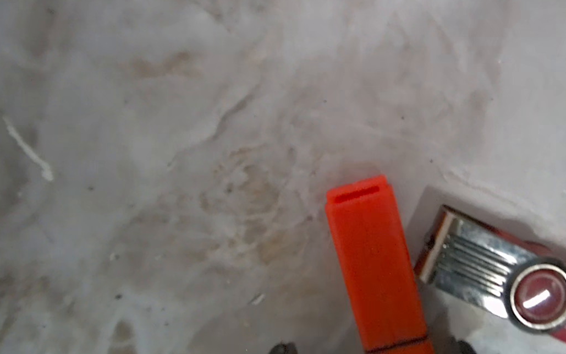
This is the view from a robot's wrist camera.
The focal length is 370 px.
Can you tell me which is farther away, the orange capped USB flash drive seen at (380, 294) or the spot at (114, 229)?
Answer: spot at (114, 229)
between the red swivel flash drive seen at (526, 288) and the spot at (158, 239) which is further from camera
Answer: spot at (158, 239)
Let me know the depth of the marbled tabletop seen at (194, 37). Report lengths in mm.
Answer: 93
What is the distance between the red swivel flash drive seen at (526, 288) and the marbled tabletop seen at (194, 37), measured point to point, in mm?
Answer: 95
